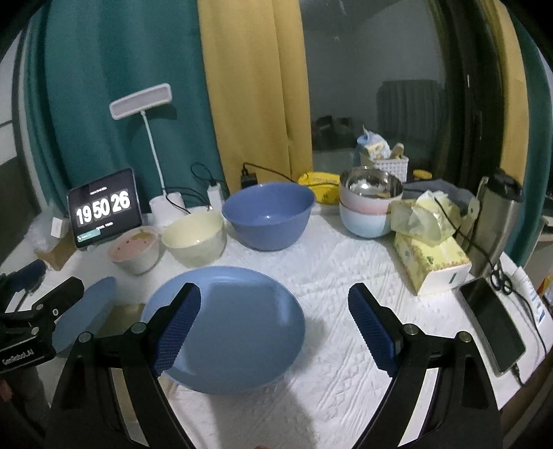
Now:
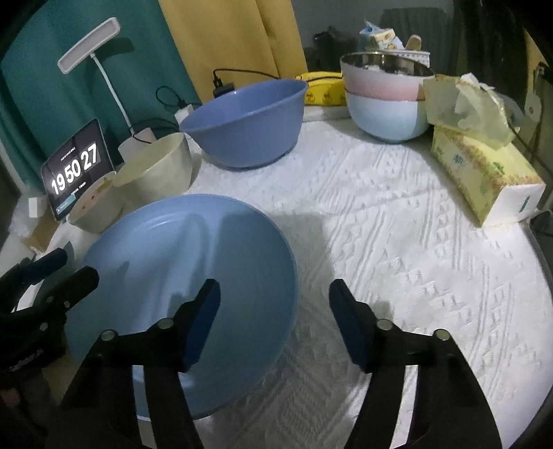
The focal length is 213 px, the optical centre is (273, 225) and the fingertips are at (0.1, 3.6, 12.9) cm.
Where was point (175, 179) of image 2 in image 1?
[214, 251]
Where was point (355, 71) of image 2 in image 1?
[348, 193]
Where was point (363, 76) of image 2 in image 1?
[352, 196]
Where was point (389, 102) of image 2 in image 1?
[367, 216]
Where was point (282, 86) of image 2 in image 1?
[296, 192]
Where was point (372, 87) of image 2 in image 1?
[357, 204]
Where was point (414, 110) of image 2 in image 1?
[383, 220]
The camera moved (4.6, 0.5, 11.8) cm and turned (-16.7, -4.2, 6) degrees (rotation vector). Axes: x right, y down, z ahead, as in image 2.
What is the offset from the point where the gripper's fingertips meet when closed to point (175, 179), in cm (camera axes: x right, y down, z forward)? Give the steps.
Same point in image 1: (214, 251)
Lens distortion: too large to triangulate
Estimated depth ≈ 23.4 cm
Right of the camera ≈ -12.0 cm
Down from the camera ≈ -5.6 cm
Offset = (right, down, depth) - fingertips = (-12.0, -5.6, 23.4) - (0.1, 3.6, 12.9) = (-12.1, -9.2, 10.5) cm
Is that point where the fingertips would close? no
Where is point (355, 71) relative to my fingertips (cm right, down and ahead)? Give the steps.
Same point in image 1: (348, 193)
Lens distortion: too large to triangulate
Estimated depth ≈ 16.5 cm
Right of the camera ≈ 8.4 cm
Down from the camera ≈ -15.9 cm
Offset = (right, down, depth) - fingertips = (8.4, -15.9, 16.5) - (0.1, 3.6, 12.9) = (8.3, -19.5, 3.6) cm
Is that point where the fingertips would close? no
